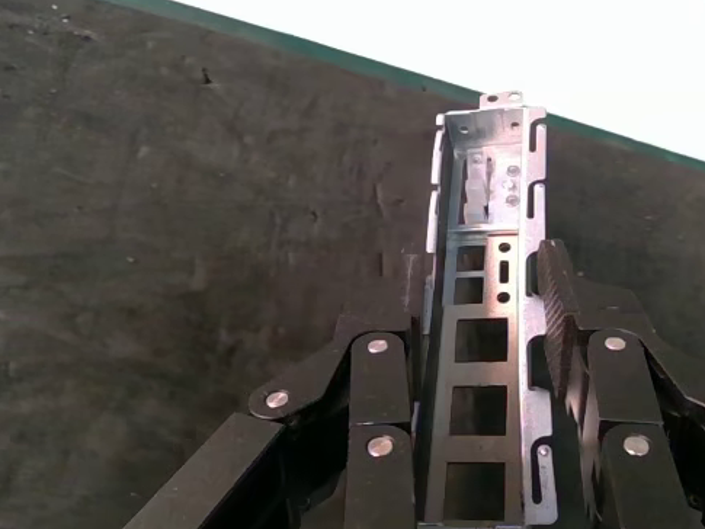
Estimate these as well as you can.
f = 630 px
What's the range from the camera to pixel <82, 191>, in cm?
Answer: 17.7 centimetres
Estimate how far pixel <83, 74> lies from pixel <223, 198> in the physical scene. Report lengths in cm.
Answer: 5.4 centimetres
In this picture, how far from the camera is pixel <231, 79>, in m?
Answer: 0.211 metres
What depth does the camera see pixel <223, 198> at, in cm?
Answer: 18.9 centimetres
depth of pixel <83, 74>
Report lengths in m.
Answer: 0.194 metres
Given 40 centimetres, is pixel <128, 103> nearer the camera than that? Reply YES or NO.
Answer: YES
